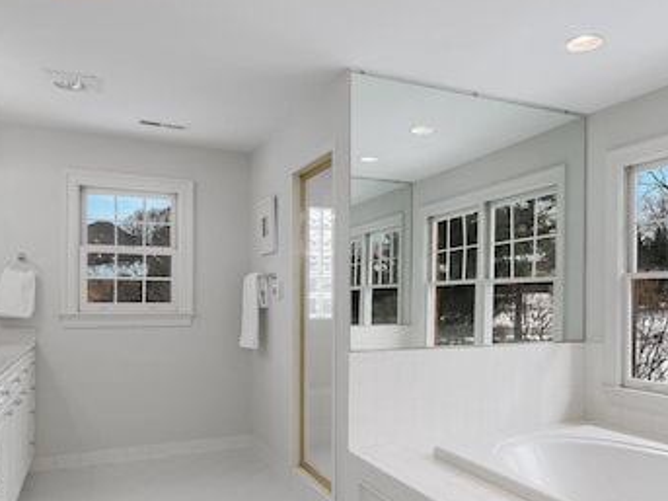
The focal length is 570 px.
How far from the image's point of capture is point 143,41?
281 centimetres

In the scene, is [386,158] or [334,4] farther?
[386,158]

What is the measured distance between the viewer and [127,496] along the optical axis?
3.51 metres

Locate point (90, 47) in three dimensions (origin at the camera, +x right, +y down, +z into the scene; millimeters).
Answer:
(-1125, -938, 2900)

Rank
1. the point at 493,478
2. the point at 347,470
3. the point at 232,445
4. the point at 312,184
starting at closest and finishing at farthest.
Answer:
the point at 493,478
the point at 347,470
the point at 312,184
the point at 232,445

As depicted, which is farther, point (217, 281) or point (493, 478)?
point (217, 281)

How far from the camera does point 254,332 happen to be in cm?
418

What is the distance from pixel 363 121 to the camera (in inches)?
117

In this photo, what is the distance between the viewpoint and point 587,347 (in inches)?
131

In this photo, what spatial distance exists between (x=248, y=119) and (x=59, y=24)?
1.38 metres

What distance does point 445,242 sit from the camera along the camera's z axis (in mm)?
3155

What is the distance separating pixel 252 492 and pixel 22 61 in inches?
106

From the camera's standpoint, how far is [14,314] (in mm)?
3959

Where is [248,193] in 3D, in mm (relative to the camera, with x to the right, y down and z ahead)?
(-667, -439, 4731)

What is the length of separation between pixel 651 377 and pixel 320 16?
2.57 m

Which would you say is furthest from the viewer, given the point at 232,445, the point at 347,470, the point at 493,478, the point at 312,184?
the point at 232,445

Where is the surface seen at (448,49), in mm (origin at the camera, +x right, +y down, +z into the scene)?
(548, -928, 2689)

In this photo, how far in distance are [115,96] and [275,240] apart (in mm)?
1268

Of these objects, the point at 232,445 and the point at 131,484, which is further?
the point at 232,445

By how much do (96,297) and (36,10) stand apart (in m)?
2.25

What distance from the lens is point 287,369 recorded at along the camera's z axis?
371cm

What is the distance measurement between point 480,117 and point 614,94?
29.8 inches

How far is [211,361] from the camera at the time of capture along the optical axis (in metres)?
4.52
